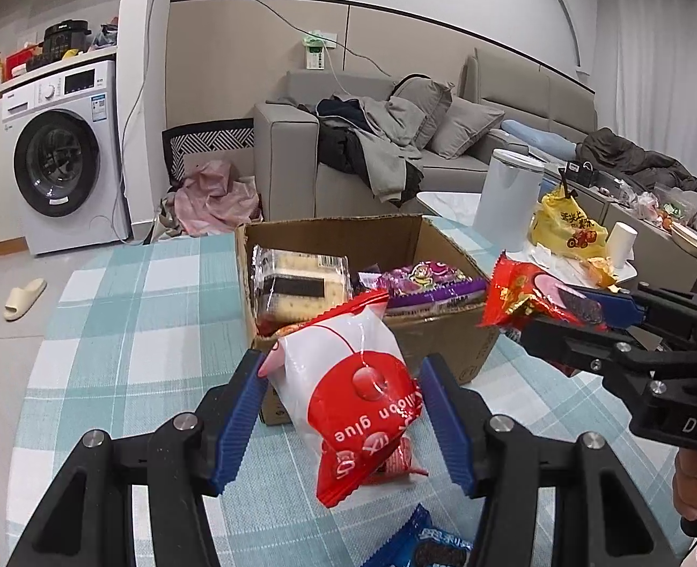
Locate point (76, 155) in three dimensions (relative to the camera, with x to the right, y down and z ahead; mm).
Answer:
(-1183, -541, 981)

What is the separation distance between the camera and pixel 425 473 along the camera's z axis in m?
0.209

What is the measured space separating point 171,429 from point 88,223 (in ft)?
5.251

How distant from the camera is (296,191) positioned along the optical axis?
1262 mm

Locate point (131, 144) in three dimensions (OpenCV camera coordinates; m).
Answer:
(-0.933, -0.589, 1.093)

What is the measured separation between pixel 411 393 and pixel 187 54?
200.3 centimetres

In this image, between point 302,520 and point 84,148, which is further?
point 84,148

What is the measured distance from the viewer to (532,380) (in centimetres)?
30.0

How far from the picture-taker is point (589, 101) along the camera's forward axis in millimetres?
2232

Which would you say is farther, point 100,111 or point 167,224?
point 167,224

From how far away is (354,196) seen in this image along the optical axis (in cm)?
133.2

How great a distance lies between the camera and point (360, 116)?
1.388m

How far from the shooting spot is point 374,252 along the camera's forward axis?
1.148 ft

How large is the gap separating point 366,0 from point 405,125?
973 mm

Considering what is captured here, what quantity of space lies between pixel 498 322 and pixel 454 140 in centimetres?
167.2

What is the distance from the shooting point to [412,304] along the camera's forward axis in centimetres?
24.5

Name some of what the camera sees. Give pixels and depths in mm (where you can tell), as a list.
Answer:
- white canister (506, 194): 684 mm
- blue packet (420, 561)
- cardboard box (461, 349): 248 mm

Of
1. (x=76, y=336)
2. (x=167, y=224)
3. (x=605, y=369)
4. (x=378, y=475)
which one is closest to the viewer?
(x=605, y=369)
